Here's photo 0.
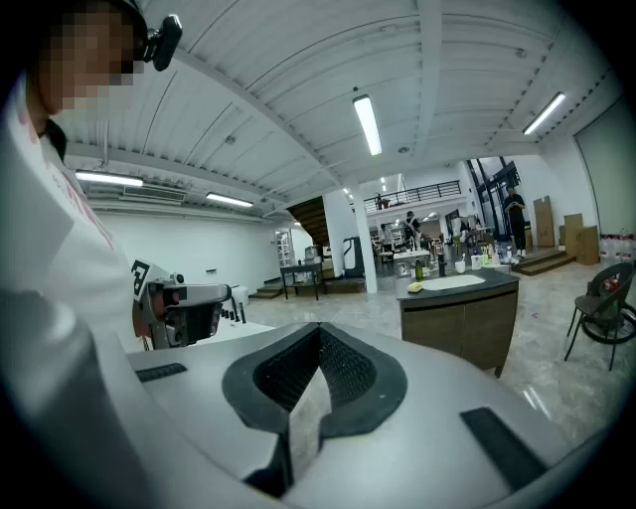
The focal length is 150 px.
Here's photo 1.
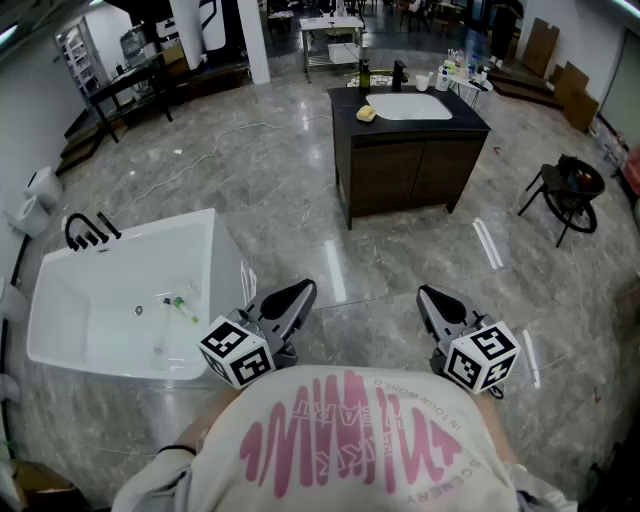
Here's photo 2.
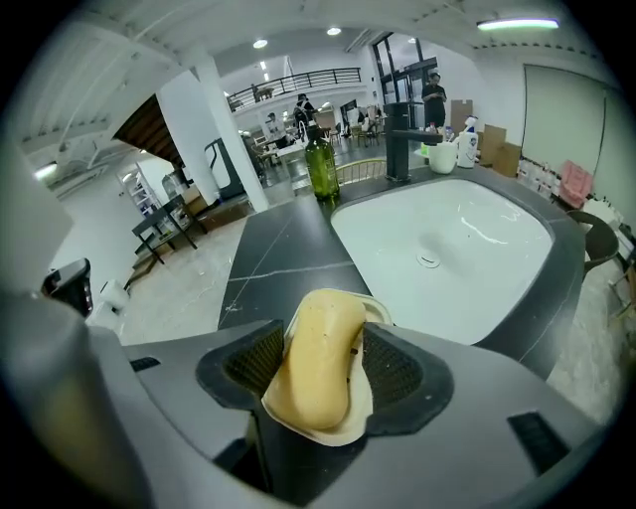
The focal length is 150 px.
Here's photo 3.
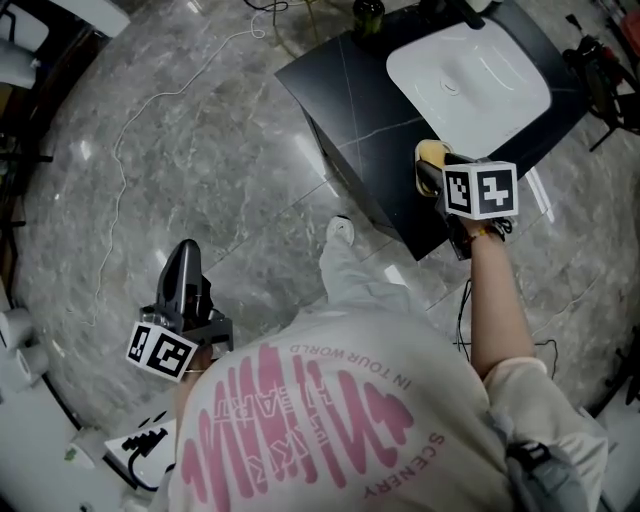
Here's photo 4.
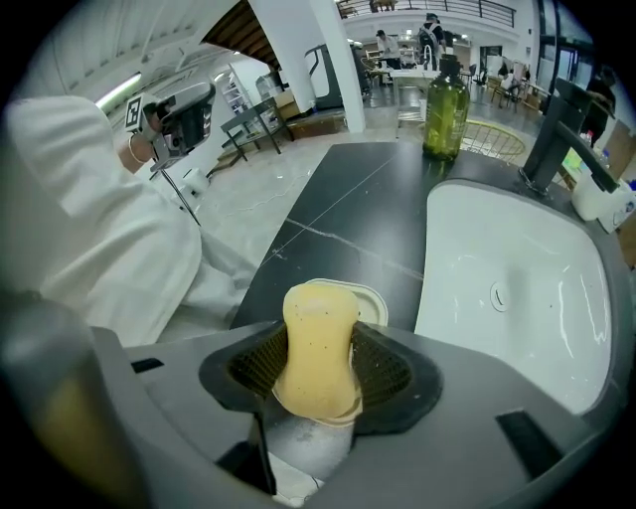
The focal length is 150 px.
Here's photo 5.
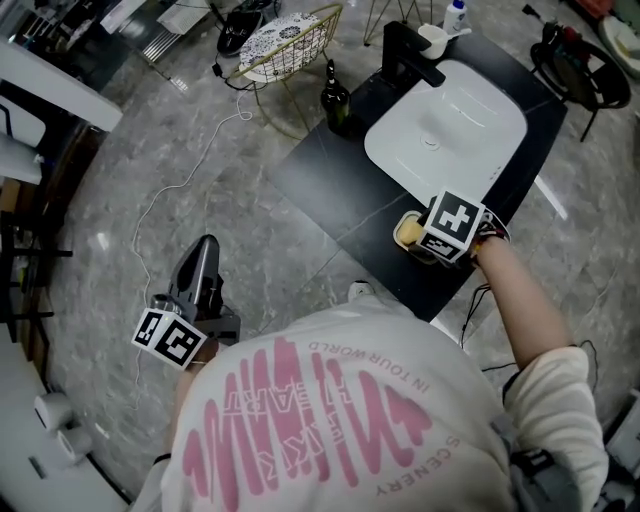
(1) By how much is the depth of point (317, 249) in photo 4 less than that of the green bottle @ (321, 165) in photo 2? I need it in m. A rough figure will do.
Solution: 0.1 meters
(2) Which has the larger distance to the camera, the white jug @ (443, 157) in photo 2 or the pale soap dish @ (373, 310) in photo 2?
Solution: The white jug
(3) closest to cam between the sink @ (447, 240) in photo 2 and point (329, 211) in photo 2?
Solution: The sink @ (447, 240) in photo 2
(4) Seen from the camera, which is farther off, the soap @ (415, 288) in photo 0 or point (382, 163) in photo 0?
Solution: Point (382, 163) in photo 0
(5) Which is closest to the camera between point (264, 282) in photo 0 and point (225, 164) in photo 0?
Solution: Point (225, 164) in photo 0
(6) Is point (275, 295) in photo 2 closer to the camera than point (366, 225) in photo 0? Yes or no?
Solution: Yes
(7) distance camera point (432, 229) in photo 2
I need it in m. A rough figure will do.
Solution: 0.2 meters
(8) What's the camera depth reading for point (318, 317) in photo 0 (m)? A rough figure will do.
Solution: 2.4 meters
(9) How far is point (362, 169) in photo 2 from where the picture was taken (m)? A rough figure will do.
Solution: 2.4 meters
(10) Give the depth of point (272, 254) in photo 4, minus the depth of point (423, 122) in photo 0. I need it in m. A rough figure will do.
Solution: -1.4 meters
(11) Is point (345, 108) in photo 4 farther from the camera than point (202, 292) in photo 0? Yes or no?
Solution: Yes
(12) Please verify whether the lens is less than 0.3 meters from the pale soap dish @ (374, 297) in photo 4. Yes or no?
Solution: Yes
